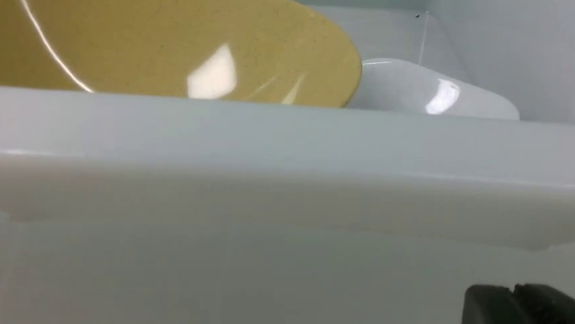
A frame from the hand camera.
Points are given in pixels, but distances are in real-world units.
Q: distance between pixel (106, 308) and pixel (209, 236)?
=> About 2.0 inches
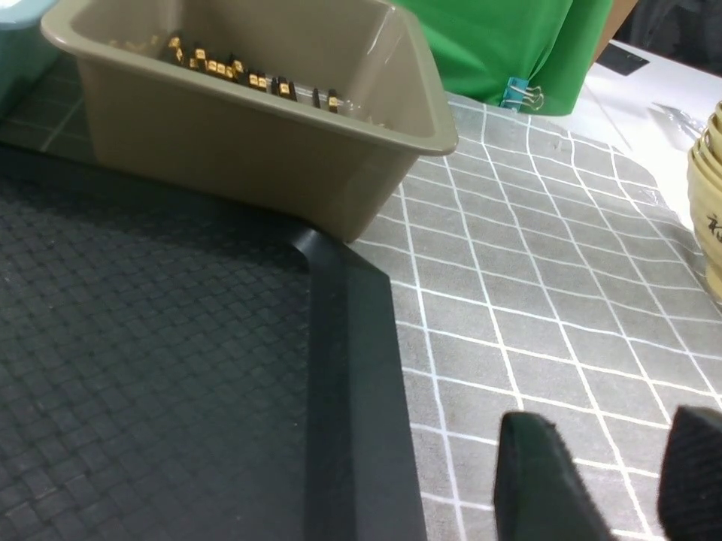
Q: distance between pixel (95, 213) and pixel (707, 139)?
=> About 16.2 inches
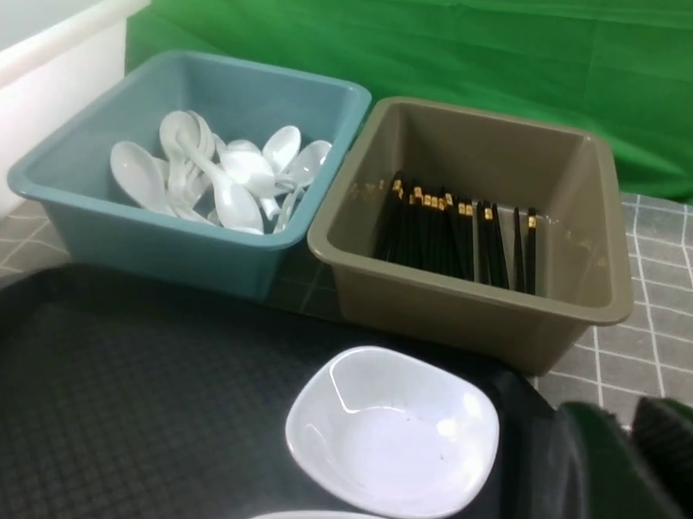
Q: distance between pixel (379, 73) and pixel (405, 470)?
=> About 17.4 inches
